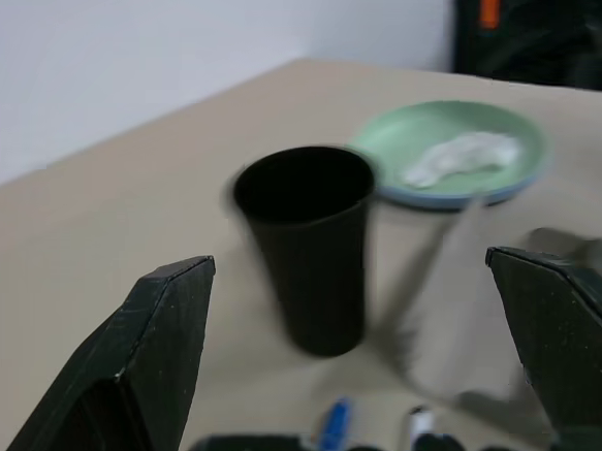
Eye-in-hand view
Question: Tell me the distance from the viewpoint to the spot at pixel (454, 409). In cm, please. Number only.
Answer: 21.5

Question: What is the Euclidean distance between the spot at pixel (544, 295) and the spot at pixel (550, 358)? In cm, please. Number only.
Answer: 1.2

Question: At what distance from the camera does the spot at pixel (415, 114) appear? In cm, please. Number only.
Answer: 49.2

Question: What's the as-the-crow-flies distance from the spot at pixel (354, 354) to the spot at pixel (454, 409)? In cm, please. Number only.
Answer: 6.4

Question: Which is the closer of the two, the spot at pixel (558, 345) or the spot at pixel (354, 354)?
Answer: spot at pixel (558, 345)

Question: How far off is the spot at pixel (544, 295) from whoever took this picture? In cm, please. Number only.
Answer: 8.0

